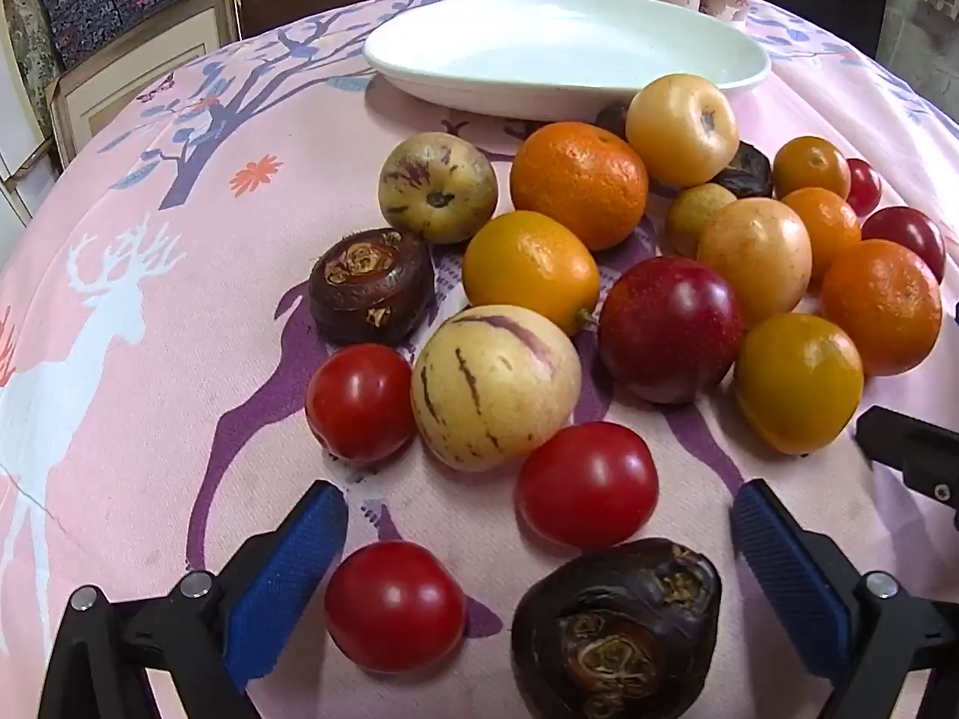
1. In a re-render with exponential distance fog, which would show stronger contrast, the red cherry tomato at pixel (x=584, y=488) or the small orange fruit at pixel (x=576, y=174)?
the red cherry tomato
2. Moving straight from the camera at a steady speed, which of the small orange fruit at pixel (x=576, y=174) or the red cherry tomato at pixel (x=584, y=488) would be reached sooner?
the red cherry tomato
